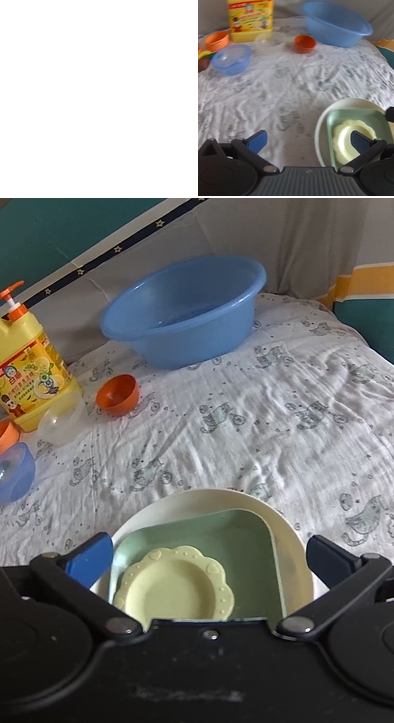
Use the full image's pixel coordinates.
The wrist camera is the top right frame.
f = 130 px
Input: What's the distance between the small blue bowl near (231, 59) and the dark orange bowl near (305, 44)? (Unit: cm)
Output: That's roughly 22.7 centimetres.
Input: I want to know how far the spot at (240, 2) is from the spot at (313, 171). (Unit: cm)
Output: About 43.6 centimetres, straight-line.
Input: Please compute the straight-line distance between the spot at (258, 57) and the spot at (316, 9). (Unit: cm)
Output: Roughly 34.3 centimetres.
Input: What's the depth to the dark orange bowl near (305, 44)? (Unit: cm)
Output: Estimated at 38.2 centimetres.
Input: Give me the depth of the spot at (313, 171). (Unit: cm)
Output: Close to 5.9 centimetres.
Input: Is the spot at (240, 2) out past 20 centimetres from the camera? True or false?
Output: true
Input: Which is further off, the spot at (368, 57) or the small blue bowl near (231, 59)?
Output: I think the spot at (368, 57).
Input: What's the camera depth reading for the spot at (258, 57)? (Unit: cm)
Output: Roughly 34.6 centimetres from the viewpoint.
